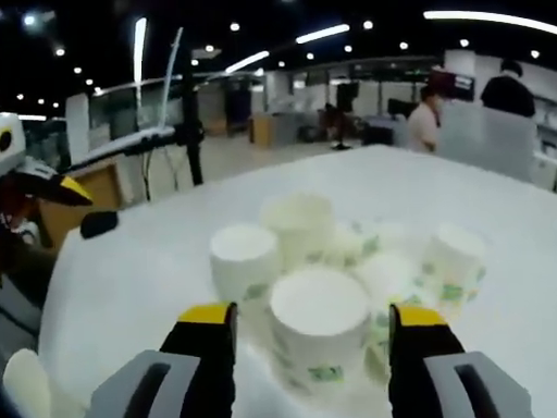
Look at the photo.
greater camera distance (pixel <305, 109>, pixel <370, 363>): Pixel <305, 109>
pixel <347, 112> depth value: 4.44 m
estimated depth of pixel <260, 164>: 3.80 m
